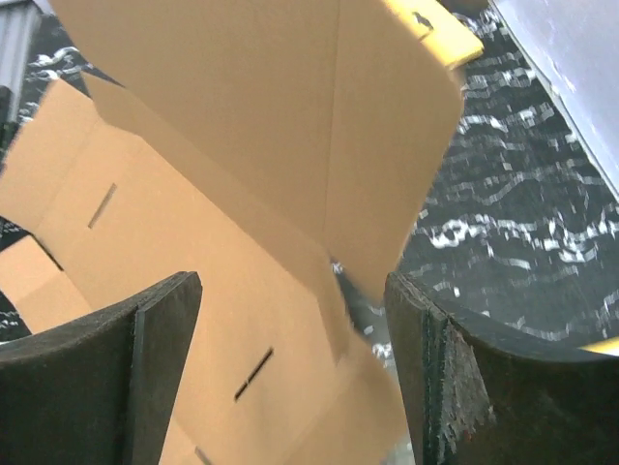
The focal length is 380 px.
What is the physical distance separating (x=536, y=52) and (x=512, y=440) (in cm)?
56.9

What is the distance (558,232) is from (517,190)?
61 millimetres

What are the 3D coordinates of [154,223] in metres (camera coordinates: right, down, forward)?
(-0.174, -0.014, 0.423)

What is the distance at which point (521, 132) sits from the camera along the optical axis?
1.461 ft

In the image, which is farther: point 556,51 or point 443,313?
point 556,51

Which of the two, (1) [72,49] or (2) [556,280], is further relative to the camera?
(1) [72,49]

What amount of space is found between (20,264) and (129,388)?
17.55 inches

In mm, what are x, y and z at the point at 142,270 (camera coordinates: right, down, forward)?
(-183, 38, 414)

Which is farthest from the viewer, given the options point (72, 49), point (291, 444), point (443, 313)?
point (72, 49)

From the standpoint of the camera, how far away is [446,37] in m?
0.503

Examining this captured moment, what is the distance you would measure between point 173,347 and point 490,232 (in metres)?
0.363

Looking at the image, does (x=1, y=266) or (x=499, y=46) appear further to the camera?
(x=499, y=46)

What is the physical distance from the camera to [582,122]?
0.439 m

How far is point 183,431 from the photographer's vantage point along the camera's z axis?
35.1cm

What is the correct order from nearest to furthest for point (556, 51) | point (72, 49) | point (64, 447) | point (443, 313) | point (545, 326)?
point (64, 447) < point (443, 313) < point (545, 326) < point (556, 51) < point (72, 49)

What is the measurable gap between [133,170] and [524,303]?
44.3 centimetres

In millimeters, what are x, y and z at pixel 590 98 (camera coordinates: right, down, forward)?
(322, -158, 433)

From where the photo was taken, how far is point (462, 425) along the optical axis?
8.2 cm

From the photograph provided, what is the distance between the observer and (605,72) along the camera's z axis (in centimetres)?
41.0

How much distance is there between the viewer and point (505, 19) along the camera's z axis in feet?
1.719

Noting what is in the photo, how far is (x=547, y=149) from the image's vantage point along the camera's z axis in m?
0.431

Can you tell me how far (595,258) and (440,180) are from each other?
0.170m

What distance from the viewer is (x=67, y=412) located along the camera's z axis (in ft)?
0.232
